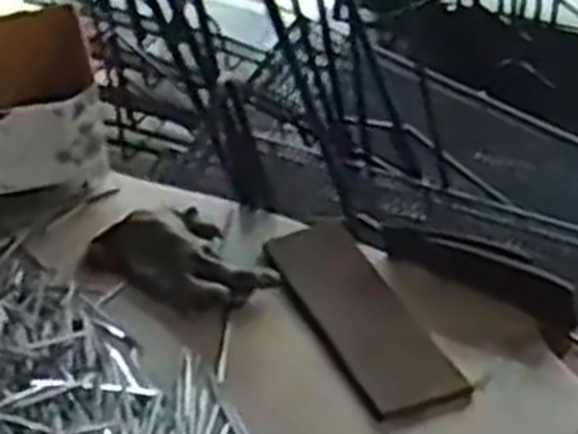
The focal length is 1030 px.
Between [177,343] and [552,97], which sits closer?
[177,343]

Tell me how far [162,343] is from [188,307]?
42 millimetres

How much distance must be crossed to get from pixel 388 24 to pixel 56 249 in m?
0.78

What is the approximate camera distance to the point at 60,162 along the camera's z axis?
42.04 inches

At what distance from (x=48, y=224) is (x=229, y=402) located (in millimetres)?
325

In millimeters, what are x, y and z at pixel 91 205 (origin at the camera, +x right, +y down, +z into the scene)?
(-207, -12, 1089)

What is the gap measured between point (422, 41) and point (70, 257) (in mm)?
790

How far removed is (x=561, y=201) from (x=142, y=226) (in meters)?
0.57

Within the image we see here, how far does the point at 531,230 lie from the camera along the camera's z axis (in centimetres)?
118.5

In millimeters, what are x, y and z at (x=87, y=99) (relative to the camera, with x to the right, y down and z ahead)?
(-203, -118, 1046)

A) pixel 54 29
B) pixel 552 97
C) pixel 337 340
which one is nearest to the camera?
pixel 337 340

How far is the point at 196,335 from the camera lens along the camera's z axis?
3.010ft

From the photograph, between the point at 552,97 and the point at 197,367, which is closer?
the point at 197,367

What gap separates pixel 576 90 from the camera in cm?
158.9

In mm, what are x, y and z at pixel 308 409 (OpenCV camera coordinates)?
(16, 159, 852)

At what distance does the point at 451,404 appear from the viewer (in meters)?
0.83

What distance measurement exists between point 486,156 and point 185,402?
0.61m

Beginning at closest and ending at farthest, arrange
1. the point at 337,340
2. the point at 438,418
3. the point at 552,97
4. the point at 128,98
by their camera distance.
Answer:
the point at 438,418, the point at 337,340, the point at 552,97, the point at 128,98

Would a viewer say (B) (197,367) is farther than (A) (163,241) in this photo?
No

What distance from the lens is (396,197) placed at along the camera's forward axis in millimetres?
1253

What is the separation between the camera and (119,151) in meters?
2.05

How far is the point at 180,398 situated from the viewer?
86.2 centimetres

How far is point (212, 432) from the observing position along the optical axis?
0.84 m
